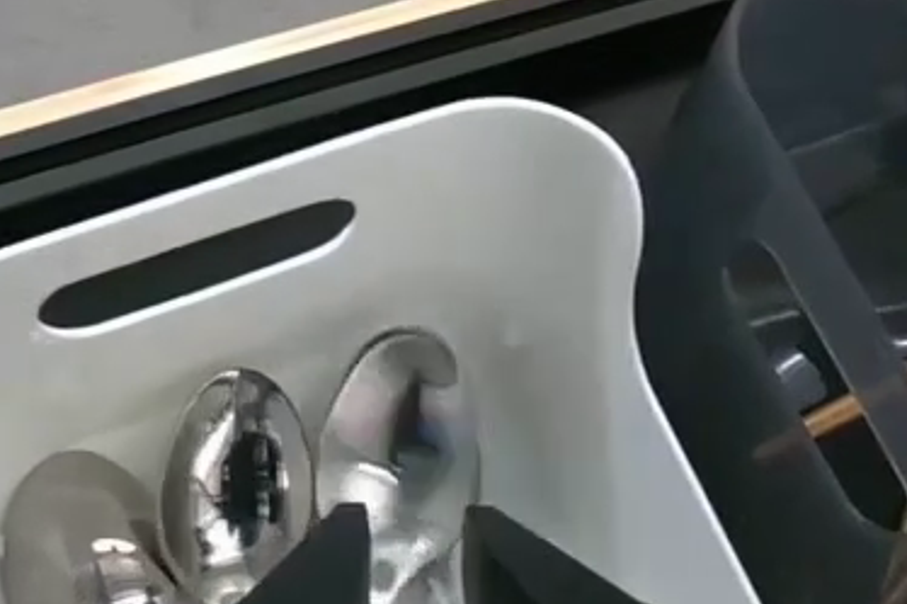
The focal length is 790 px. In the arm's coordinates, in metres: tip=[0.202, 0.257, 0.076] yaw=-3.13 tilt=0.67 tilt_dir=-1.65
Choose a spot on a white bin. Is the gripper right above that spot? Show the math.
White bin: pixel (583, 321)
Spot straight below the gripper: (381, 574)
Offset right in the image ≈ 0.032 m
Offset up in the image ≈ 0.040 m
Image right, in the arm's axes = (cos(yaw), sin(yaw)) = (cos(-3.13), sin(-3.13)) = (-1.000, -0.012)
Image up, in the arm's axes = (-sin(yaw), cos(yaw)) = (0.012, -1.000)
Move = offset right · image right + offset up · image up = 0.032 · (-1.000, -0.012) + 0.040 · (0.012, -1.000) = (-0.032, -0.040) m
New position = tip + move = (0.202, 0.257) + (-0.032, -0.040) = (0.170, 0.217) m
Distance to move = √((-0.032)² + (-0.040)²) = 0.051 m
Lined up (within 0.02 m)? 0.051 ≥ 0.02, so no
